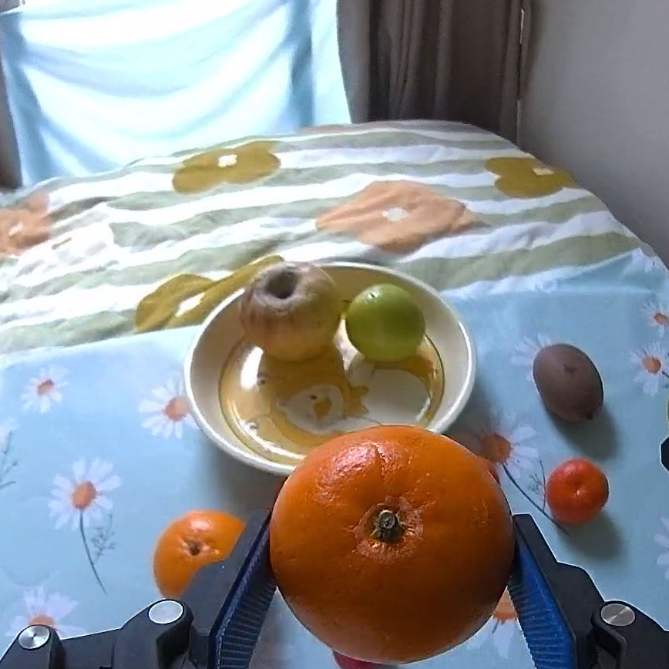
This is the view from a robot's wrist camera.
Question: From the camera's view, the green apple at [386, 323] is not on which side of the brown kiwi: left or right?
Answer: right

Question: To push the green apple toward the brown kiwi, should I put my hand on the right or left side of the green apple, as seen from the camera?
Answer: left

